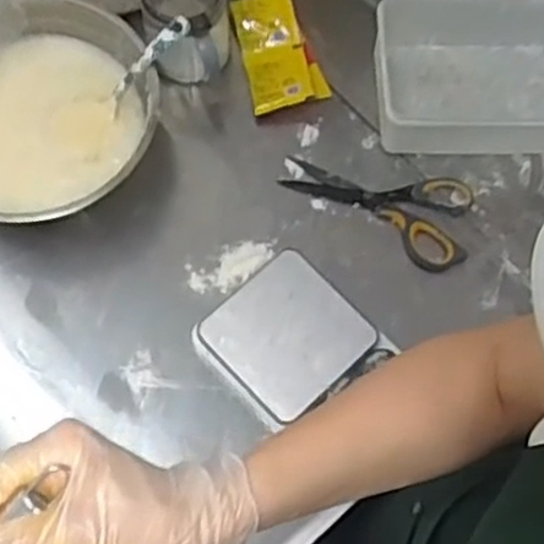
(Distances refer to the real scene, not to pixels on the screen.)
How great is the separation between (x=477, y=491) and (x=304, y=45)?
1.677 feet

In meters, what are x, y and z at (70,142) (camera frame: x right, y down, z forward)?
(-0.196, -0.126, 0.812)

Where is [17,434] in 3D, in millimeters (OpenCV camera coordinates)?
(-230, 147, 756)

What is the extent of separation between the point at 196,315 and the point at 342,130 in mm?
246

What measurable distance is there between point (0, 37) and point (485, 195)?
1.652 feet

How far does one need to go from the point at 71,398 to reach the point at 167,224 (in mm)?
190

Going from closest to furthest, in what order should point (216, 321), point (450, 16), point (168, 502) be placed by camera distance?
1. point (168, 502)
2. point (216, 321)
3. point (450, 16)

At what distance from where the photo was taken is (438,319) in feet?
2.603

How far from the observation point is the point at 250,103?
2.842 feet

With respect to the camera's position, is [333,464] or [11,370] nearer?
[333,464]

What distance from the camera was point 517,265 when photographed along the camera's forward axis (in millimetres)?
805

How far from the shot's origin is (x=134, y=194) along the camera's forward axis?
858 millimetres

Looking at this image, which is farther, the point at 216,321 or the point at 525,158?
the point at 525,158

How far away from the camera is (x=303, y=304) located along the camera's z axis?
76.1cm

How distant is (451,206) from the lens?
823 mm

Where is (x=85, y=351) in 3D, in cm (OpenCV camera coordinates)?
(-17.4, 7.4, 77.5)

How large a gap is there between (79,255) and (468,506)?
454 mm

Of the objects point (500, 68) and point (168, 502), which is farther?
point (500, 68)

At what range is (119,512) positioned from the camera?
0.373 m

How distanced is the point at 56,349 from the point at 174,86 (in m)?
0.297

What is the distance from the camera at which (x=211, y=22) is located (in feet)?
2.620

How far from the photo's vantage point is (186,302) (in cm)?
79.5

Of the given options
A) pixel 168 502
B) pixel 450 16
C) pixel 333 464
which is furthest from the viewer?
pixel 450 16
